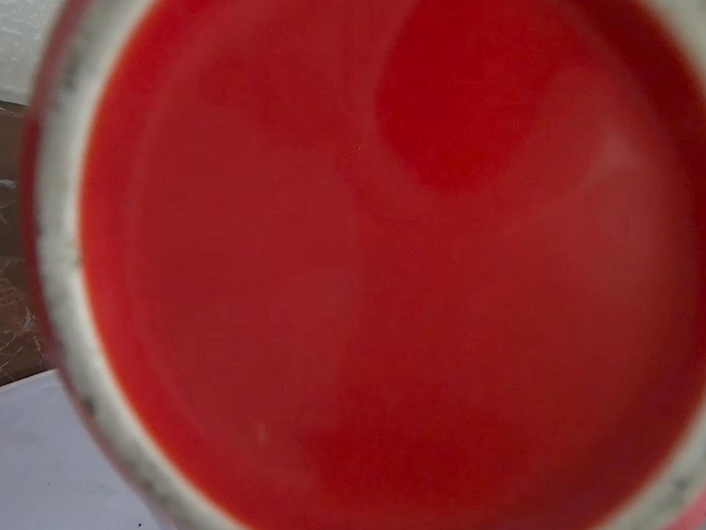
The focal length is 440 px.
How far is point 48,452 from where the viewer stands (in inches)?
14.30

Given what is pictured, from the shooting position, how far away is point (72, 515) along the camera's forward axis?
0.35 metres

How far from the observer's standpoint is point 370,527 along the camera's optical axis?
0.228ft

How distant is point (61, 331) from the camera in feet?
0.23

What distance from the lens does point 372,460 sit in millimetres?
73

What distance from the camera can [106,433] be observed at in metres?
0.07

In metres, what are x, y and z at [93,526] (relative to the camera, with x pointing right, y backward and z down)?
(-0.195, -0.361, 0.183)

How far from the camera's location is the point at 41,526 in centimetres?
33.7

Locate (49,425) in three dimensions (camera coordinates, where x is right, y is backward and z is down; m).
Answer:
(-0.239, -0.374, 0.117)

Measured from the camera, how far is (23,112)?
527mm

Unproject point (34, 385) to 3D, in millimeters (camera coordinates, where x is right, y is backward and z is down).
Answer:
(-255, -377, 89)

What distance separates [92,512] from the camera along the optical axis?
1.194 feet
